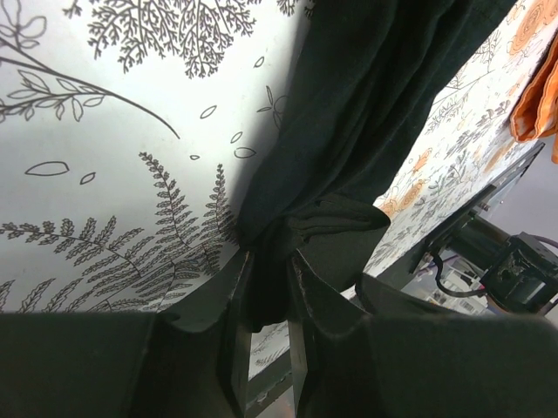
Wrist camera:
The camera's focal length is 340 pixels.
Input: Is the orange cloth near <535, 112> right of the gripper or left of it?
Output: Right
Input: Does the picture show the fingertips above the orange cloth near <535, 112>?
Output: No
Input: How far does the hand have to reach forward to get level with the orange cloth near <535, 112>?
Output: 21.7 cm
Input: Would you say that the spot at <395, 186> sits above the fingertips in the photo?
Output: Yes
